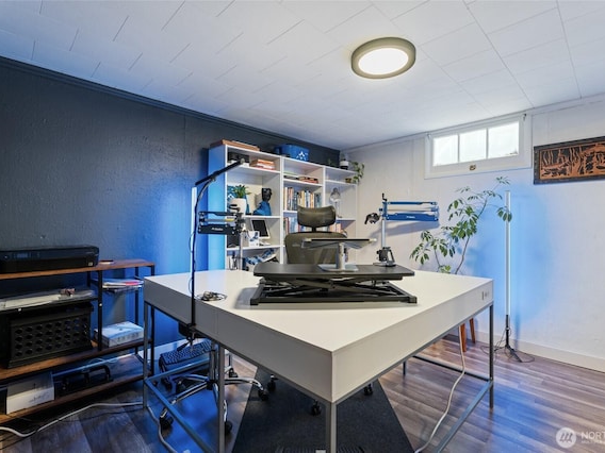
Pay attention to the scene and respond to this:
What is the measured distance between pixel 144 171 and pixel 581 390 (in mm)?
4100

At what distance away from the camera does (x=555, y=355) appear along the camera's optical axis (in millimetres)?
2811

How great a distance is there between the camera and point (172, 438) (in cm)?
181

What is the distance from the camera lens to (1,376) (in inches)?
73.3

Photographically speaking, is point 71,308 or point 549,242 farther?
point 549,242

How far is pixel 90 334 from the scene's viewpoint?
2.26 m

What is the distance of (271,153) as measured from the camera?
12.1 feet

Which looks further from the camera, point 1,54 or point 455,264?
point 455,264

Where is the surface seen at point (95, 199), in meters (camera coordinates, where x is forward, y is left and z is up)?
(2.61, 1.74, 0.23)

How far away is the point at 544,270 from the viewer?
2.89m

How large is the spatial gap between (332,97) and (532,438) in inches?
113

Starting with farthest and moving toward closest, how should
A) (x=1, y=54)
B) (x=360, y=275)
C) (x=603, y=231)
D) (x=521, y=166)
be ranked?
(x=521, y=166) > (x=603, y=231) > (x=1, y=54) > (x=360, y=275)

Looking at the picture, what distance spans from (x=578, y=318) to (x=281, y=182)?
3249mm

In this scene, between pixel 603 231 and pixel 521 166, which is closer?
pixel 603 231

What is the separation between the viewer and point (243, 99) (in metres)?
2.83

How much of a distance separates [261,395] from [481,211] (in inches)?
115

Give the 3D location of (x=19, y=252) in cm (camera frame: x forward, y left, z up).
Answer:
(198, 179, -16)

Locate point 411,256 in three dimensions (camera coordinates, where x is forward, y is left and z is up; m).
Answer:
(3.67, -1.35, -0.37)

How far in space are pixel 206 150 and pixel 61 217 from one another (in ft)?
4.66

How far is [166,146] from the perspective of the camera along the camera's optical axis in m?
3.03

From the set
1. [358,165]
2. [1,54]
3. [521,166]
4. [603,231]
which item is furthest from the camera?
[358,165]

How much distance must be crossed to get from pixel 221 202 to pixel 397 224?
7.60 feet

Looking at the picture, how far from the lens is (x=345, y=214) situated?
4.67m
